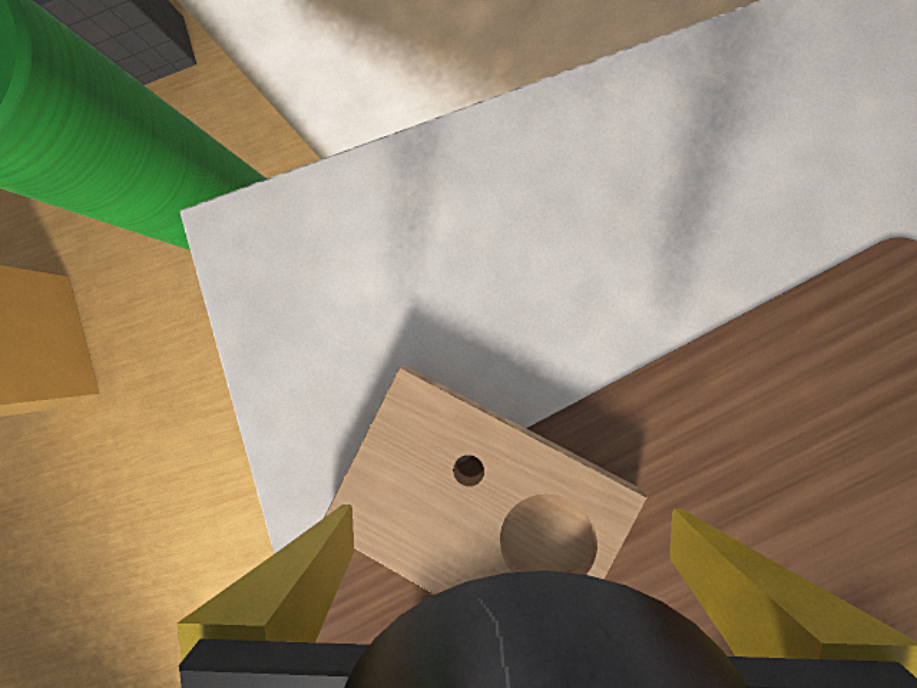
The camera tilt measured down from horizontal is 85°.
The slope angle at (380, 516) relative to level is 0°.
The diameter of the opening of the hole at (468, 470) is 0.012 meters.
